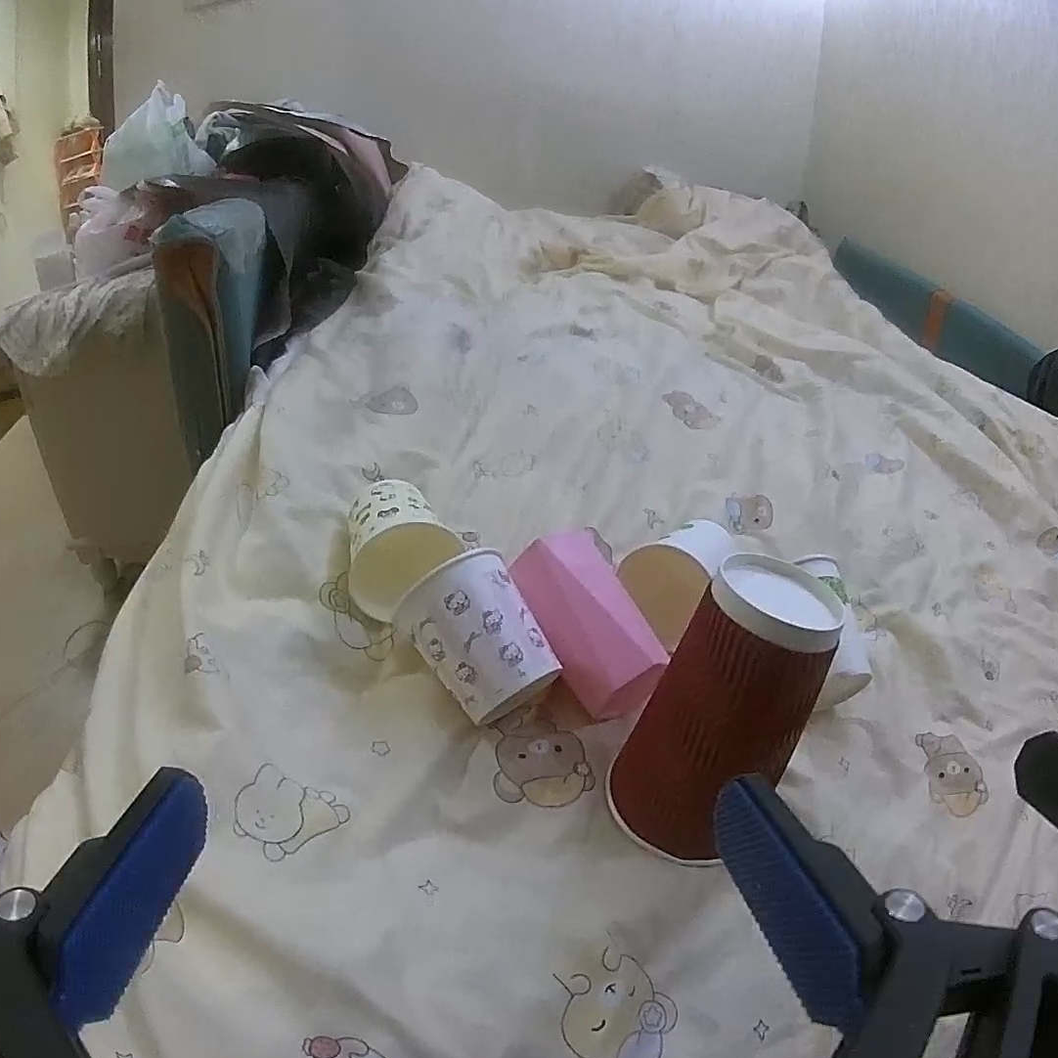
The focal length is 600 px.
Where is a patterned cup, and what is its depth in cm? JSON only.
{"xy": [467, 618], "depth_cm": 29.2}
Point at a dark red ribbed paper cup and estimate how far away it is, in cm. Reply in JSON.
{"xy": [734, 698], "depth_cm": 21.8}
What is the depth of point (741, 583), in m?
0.218
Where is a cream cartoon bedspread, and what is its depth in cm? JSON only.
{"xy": [408, 976], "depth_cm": 18.8}
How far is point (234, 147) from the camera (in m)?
0.884
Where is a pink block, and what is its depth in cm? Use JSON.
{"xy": [603, 640], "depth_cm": 30.8}
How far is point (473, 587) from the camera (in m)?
0.297
